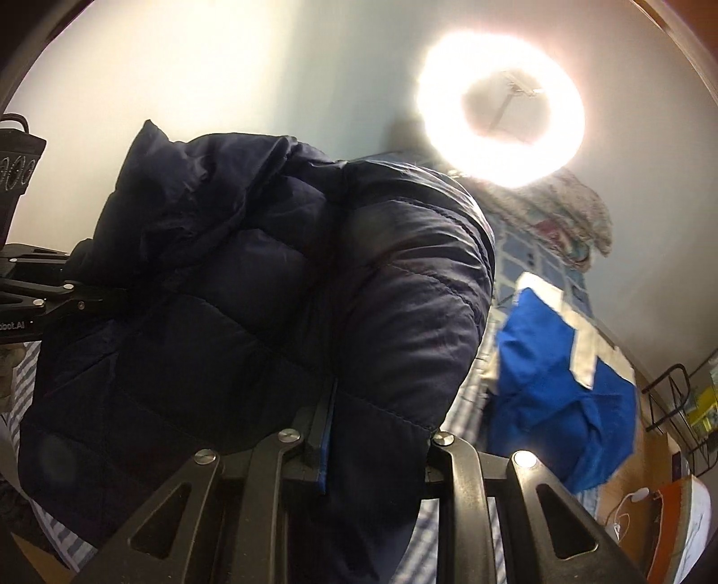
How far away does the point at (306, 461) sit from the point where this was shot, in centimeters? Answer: About 7.3 centimeters.
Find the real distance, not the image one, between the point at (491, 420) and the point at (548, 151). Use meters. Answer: About 0.420 meters.
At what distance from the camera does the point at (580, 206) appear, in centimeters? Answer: It's roughly 71.0 centimeters from the lens.
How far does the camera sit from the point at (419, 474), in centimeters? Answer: I'd say 7.8 centimeters.
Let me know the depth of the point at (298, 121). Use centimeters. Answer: About 53.2 centimeters.
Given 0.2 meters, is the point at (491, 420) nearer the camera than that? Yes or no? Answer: no
